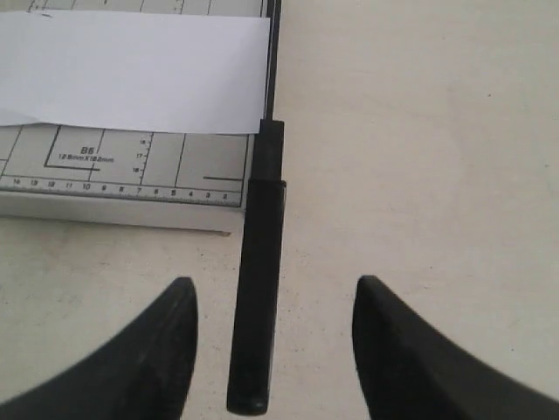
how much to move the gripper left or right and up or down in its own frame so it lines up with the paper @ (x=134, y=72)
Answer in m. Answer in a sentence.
To center the paper @ (x=134, y=72) on the tool axis, the gripper moves 0.095 m left and 0.045 m up.
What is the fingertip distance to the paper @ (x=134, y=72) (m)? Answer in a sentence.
From the end effector fingertips to the paper it is 0.231 m.
